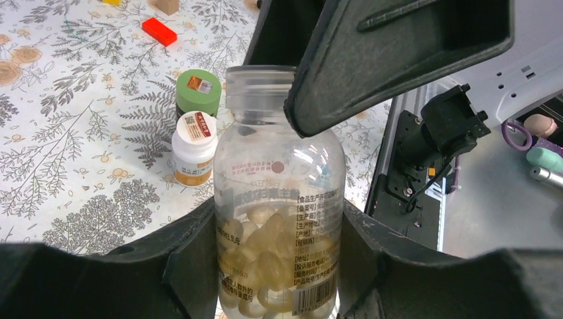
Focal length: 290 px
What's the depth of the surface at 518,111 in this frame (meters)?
0.368
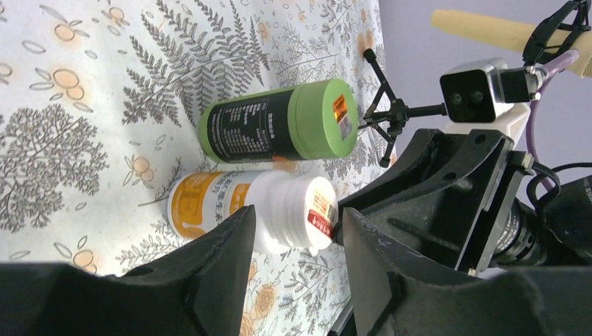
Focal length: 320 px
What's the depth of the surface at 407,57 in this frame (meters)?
0.605
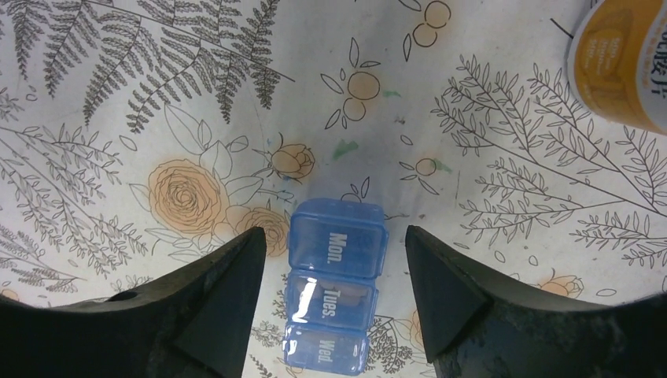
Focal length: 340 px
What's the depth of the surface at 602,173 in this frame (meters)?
0.140
